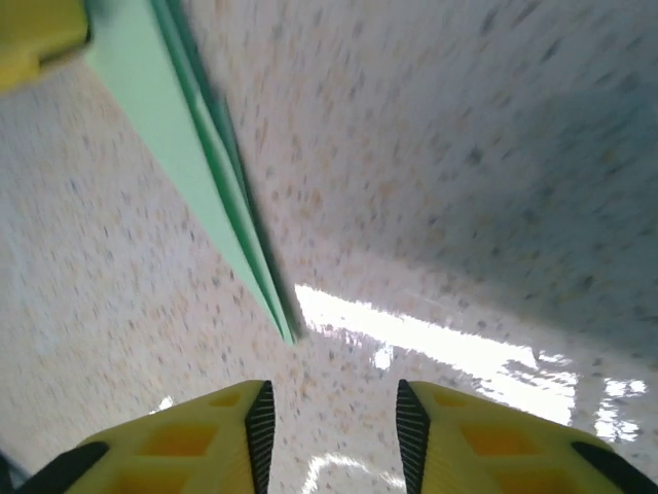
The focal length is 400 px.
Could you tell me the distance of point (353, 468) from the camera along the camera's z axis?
0.506 feet

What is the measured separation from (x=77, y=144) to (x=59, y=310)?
0.107 metres

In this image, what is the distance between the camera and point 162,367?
20.0 cm

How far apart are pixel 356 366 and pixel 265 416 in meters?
0.058

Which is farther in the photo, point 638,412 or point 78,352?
point 78,352

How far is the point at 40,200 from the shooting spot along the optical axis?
217mm

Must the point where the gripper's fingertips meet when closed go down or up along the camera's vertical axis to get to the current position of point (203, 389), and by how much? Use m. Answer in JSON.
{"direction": "down", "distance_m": 0.030}

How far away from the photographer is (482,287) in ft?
0.372

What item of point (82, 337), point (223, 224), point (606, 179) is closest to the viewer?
point (606, 179)

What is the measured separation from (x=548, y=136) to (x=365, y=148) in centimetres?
4.8

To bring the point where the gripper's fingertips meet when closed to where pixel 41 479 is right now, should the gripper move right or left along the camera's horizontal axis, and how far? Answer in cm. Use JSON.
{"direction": "left", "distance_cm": 4.1}

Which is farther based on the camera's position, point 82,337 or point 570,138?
point 82,337

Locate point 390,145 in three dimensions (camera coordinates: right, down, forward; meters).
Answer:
(0.017, -0.030, 0.116)

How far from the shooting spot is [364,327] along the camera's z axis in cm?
13.6

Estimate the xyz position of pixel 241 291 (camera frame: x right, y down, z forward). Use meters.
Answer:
(-0.035, 0.016, 0.160)

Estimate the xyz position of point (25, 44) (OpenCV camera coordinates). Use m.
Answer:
(-0.092, -0.062, 0.121)

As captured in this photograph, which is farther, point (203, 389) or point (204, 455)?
point (203, 389)

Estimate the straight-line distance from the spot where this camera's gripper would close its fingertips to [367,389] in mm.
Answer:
52

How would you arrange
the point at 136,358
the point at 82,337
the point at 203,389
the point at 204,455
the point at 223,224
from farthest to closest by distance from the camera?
the point at 82,337 > the point at 136,358 > the point at 203,389 > the point at 223,224 > the point at 204,455

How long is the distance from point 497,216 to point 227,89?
3.85 inches

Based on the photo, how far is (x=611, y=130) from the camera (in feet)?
0.296

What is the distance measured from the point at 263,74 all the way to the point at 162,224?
0.080 metres

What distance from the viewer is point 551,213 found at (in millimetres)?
100

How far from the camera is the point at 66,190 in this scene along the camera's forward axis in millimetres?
202

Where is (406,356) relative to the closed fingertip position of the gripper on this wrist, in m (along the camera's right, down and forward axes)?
(0.023, 0.000, 0.038)

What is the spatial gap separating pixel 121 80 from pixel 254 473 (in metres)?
0.157

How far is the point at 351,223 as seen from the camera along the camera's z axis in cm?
12.8
